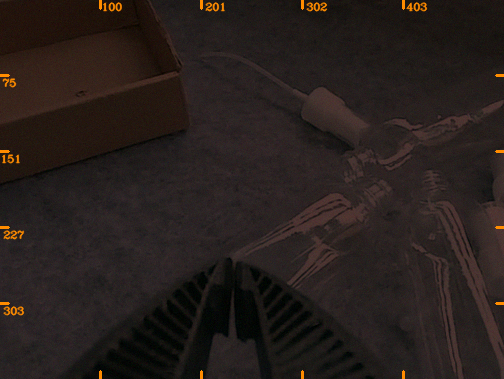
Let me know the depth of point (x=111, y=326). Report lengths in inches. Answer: Approximately 8.2 inches.
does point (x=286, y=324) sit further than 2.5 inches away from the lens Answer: Yes.
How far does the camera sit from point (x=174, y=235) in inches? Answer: The camera is 9.4 inches from point (x=174, y=235).
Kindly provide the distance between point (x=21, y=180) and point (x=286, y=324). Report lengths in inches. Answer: That's roughly 8.8 inches.
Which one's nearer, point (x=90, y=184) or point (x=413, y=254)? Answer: Should be point (x=413, y=254).
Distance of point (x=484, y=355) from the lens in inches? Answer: 7.5 inches from the camera.
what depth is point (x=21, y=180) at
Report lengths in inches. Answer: Somewhere near 10.7 inches.
